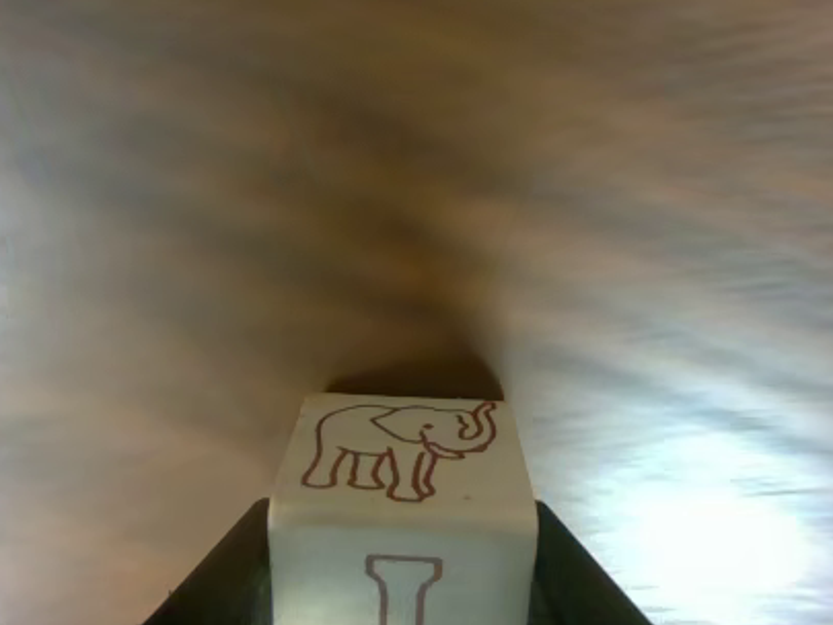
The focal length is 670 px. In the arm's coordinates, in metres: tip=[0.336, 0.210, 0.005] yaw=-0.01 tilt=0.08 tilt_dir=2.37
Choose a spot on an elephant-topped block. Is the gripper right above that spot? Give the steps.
Elephant-topped block: pixel (404, 517)
Going straight down, the gripper lands at: (393, 536)
Error right in the image ~ 0.002 m
Error up in the image ~ 0.015 m
Image right, in the arm's axes = (cos(yaw), sin(yaw)) = (cos(-0.01), sin(-0.01)) = (1.000, -0.010)
Image up, in the arm's axes = (-sin(yaw), cos(yaw)) = (0.010, 1.000)
Move = error right * image right + error up * image up = 0.002 * (1.000, -0.010) + 0.015 * (0.010, 1.000) = (0.002, 0.015) m
New position = tip + move = (0.336, 0.210) + (0.002, 0.015) = (0.338, 0.225) m
Distance to move = sqrt(0.002**2 + 0.015**2) = 0.015 m
Lined up (within 0.02 m)? 0.015 < 0.02, so yes
